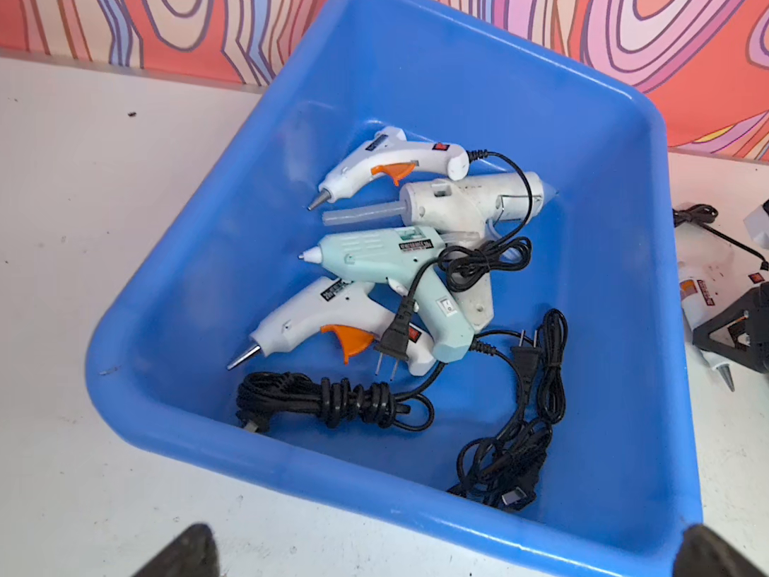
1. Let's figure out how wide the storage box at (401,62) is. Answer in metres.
0.304
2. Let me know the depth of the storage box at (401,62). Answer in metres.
0.453
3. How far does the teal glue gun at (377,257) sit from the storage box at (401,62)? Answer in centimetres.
20.0
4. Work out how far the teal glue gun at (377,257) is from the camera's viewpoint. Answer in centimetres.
36.4
